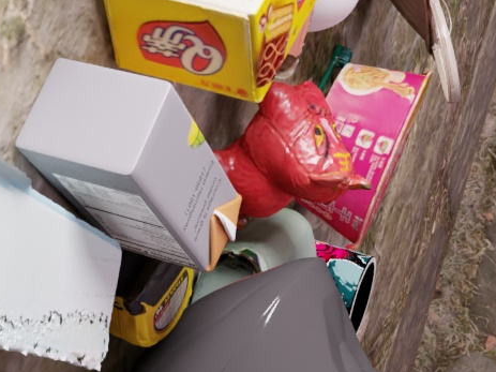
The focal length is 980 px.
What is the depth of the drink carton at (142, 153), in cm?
49.2
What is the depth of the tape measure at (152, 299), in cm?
58.5
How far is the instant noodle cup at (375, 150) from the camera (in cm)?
90.4
